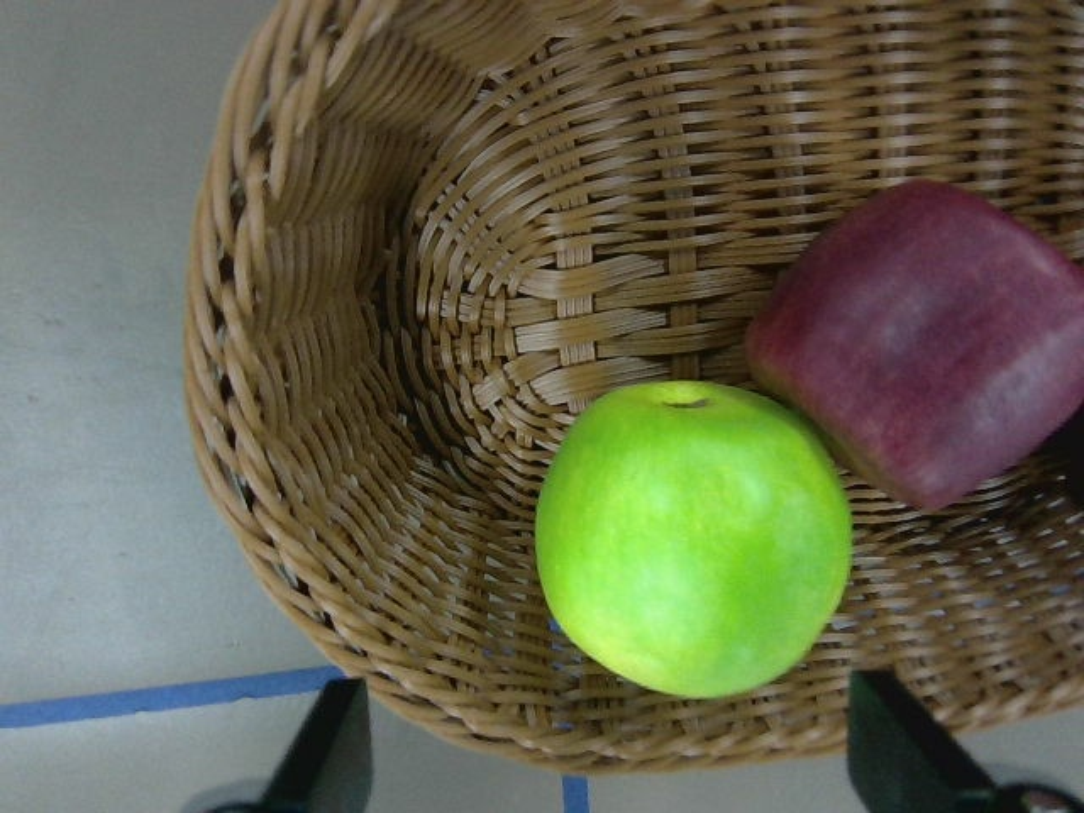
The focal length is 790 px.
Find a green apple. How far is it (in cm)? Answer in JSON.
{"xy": [696, 539], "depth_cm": 17.9}
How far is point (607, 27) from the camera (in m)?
0.214
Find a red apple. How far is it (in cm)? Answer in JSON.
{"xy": [923, 339], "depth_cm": 17.7}
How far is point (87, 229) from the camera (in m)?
0.223
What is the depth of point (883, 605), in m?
0.259
